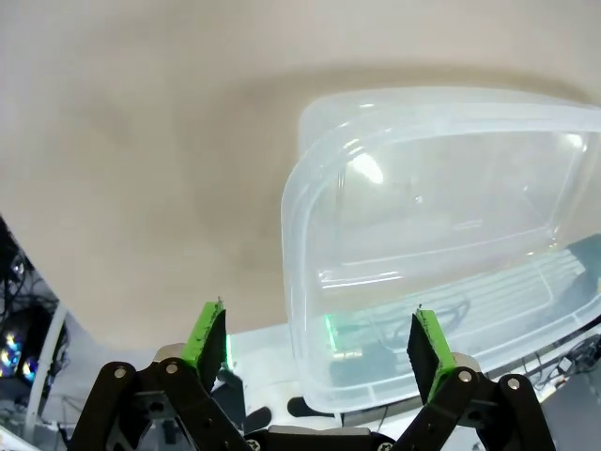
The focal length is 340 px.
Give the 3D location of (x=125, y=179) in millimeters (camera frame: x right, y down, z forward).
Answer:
(-113, -33, 199)

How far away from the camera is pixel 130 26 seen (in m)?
0.145

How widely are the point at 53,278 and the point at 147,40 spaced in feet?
0.690

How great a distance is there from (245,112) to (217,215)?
0.244ft

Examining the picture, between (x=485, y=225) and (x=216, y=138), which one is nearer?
(x=216, y=138)

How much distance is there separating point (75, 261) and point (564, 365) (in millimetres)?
1140

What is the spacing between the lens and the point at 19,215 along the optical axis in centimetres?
19.5

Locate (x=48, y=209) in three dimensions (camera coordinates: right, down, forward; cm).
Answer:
(-18.2, -1.5, 19.8)

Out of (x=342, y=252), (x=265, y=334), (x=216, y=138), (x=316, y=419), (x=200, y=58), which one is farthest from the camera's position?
(x=265, y=334)

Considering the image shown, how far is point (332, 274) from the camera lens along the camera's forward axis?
27.8cm

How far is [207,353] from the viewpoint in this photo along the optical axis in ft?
0.359

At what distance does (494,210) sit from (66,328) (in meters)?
1.844

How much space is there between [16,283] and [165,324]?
1.534 m

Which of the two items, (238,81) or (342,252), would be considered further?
(342,252)

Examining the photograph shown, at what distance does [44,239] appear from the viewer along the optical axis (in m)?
0.212

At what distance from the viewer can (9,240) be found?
3.493 ft

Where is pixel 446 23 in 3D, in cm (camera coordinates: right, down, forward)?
(8.9, -12.6, 16.8)

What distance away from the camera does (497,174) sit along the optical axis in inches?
9.51

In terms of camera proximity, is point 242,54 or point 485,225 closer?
point 242,54

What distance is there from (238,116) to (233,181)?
43 millimetres

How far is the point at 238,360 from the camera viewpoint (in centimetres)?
41.3

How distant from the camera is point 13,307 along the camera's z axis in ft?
4.321

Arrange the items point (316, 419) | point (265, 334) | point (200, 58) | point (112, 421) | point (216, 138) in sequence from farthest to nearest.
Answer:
point (265, 334) → point (316, 419) → point (216, 138) → point (200, 58) → point (112, 421)
